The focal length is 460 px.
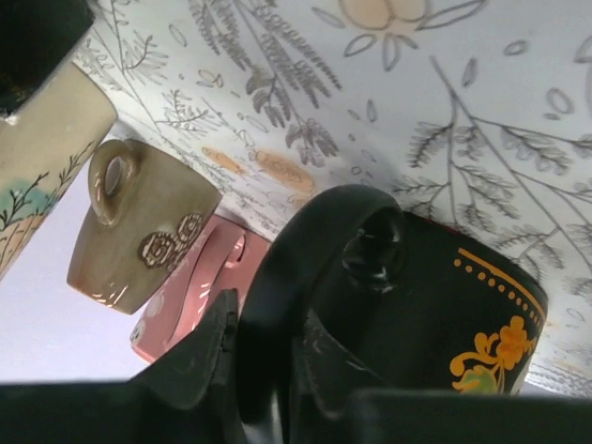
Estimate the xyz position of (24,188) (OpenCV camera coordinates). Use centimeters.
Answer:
(-11.2, -1.4, 18.3)

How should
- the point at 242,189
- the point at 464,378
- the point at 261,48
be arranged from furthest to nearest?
1. the point at 242,189
2. the point at 464,378
3. the point at 261,48

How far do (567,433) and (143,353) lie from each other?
0.325 m

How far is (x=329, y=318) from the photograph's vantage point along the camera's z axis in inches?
5.85

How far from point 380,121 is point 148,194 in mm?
159

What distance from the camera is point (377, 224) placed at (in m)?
0.143

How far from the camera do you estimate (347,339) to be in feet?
0.477

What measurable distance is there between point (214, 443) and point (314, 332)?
0.133 ft

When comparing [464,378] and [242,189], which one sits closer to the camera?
[464,378]

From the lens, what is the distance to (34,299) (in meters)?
0.369

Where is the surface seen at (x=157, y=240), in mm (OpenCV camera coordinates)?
(-75, 10, 245)

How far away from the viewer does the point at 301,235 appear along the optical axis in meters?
0.117

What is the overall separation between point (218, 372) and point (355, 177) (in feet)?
0.312

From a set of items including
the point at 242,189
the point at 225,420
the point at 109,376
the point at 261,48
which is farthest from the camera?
the point at 109,376

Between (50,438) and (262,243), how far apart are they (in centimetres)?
30.3

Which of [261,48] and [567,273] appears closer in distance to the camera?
[261,48]

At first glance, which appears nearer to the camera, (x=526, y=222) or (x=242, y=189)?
(x=526, y=222)

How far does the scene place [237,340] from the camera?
104 millimetres

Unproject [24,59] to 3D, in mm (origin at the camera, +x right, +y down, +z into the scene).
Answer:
(-68, -41, 112)

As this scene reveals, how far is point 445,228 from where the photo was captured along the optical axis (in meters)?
0.159

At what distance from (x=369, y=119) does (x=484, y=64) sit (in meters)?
0.038

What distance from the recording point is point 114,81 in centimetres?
18.4

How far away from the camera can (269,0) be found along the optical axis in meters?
0.094
